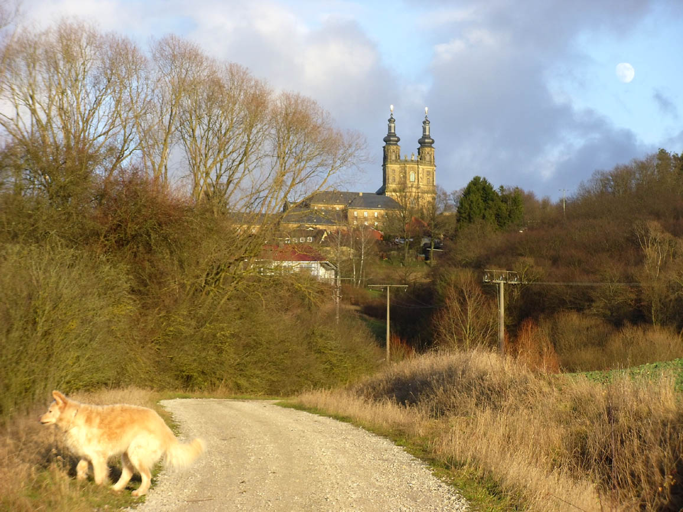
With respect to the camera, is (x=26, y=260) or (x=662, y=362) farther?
(x=662, y=362)

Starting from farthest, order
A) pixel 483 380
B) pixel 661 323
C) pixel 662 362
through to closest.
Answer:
pixel 661 323 > pixel 662 362 > pixel 483 380

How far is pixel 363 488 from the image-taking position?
769cm

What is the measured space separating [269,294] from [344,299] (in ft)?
94.8

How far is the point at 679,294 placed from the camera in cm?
4262

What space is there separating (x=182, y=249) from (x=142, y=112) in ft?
20.3

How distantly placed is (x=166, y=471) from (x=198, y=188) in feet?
71.0

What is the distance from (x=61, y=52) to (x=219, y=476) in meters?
21.3

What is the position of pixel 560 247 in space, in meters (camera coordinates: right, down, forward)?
(18.02, -0.68, 53.72)

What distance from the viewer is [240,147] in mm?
29406

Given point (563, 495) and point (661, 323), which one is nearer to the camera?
point (563, 495)

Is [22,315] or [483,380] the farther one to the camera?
[483,380]

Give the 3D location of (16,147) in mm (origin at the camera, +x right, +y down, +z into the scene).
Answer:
(-10306, -3445, 20672)

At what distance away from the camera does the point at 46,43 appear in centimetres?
2386

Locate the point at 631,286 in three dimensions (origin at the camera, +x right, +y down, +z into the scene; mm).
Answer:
(20614, 2139, 46312)

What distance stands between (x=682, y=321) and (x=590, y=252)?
34.4 feet

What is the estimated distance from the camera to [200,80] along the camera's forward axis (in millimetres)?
28844

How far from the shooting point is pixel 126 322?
22.3 metres

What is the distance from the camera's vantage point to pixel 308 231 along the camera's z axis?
106 feet

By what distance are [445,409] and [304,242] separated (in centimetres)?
1733

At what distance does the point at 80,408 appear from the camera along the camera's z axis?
699 cm

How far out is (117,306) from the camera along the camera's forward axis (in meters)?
21.5

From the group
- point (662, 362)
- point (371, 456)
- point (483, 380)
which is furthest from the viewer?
point (662, 362)
